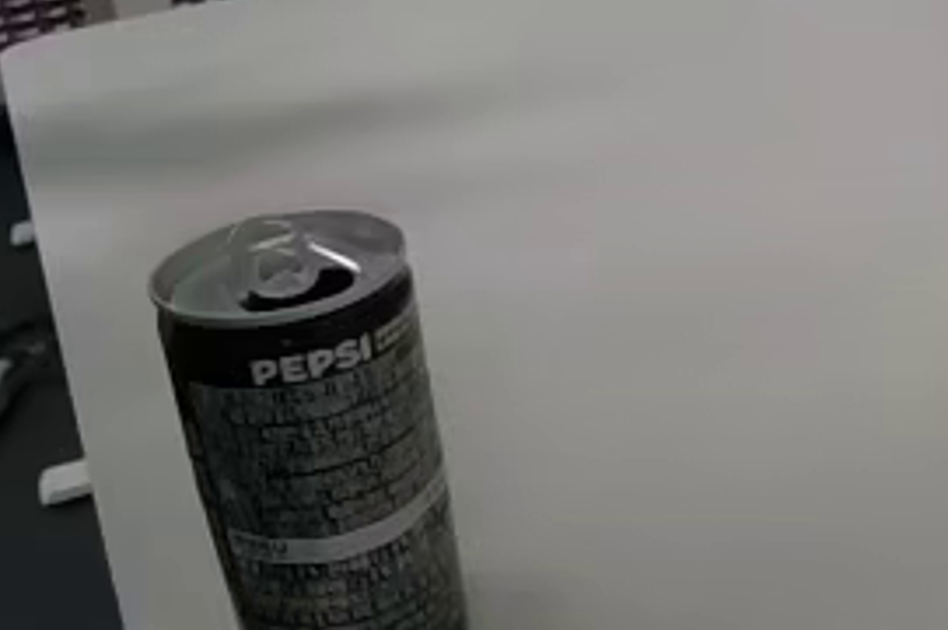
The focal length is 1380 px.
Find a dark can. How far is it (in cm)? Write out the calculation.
Location: (302, 379)
Edges: (201, 491), (438, 440)
Span in pixels = √((438 - 201)² + (491 - 440)²) = 242 px
Physical span ≈ 4.9 cm
Distance = focal length × physical span / span in pixels = 1380 × 4.9 / 242 = 27.9 cm
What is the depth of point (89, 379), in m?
0.470
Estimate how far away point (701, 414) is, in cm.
40.9
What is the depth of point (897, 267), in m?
0.481
